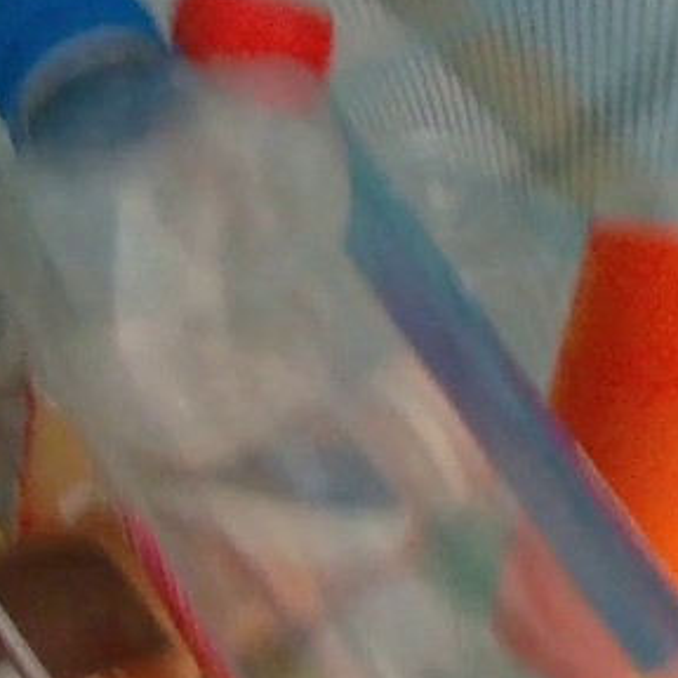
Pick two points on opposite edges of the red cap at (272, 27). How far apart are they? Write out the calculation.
Real span ≈ 2.8 cm
Opposite edges: (175, 16), (332, 34)
Span in pixels = √((332 − 175)² + (34 − 16)²) = 158 px
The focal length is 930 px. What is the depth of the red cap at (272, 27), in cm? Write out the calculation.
Depth = focal length × real span ÷ span in pixels = 930 × 2.8 ÷ 158 = 16.5 cm
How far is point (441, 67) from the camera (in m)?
0.210
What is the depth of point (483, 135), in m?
0.225
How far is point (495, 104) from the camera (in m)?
0.216
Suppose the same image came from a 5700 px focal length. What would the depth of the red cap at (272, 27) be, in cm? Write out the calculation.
Depth = focal length × real span ÷ span in pixels = 5700 × 2.8 ÷ 158 = 101.0 cm
